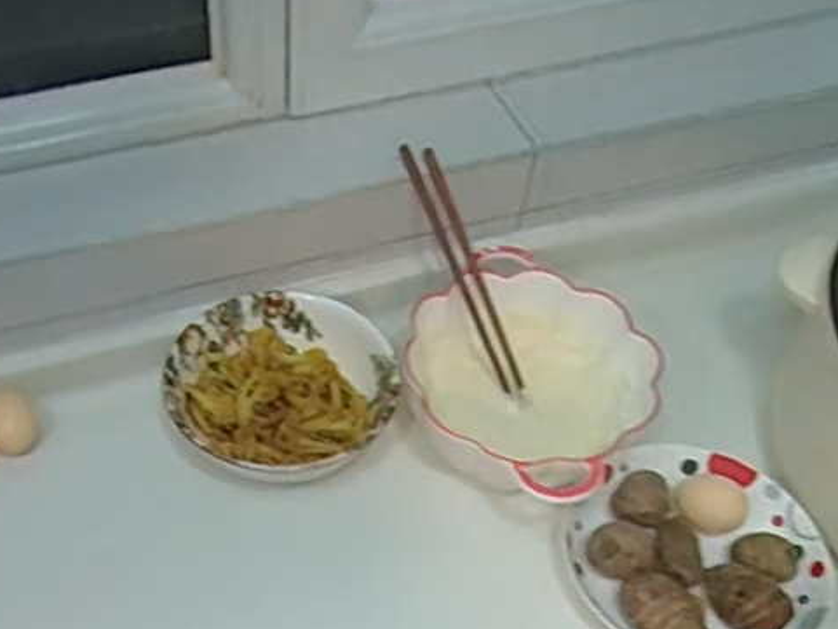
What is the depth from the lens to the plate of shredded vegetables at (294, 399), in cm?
77.4
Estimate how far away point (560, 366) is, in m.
0.716
